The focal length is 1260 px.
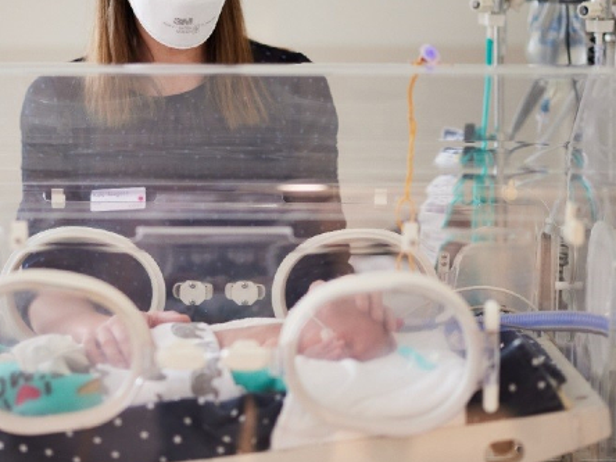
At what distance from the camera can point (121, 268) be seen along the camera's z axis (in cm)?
149

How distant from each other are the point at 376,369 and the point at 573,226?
289mm

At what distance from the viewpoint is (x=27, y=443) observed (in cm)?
127

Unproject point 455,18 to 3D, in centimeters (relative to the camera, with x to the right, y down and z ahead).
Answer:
(34, -49, 293)

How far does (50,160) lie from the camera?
1550mm

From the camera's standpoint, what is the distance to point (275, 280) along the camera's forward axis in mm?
1509

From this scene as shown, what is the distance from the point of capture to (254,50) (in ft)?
6.64

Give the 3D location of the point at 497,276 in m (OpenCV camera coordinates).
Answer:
(0.23, 0.06, 1.56)

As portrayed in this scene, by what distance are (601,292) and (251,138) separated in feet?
1.48

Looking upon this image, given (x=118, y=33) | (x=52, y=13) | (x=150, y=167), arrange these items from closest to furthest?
(x=150, y=167) → (x=118, y=33) → (x=52, y=13)

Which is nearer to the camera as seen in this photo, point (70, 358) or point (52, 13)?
point (70, 358)

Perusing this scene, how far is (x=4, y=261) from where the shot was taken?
1.44 m

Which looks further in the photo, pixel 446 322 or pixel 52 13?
pixel 52 13

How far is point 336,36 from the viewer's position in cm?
294

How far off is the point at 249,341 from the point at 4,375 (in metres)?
0.26

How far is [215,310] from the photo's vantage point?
4.95 feet

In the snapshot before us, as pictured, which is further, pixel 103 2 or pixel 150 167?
pixel 103 2

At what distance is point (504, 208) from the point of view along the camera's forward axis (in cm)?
155

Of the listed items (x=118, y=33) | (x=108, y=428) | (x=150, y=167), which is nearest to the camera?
(x=108, y=428)

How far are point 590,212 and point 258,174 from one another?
39cm

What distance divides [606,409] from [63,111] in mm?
724

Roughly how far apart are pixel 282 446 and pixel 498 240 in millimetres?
420

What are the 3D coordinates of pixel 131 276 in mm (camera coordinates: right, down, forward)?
(-211, 55, 1494)
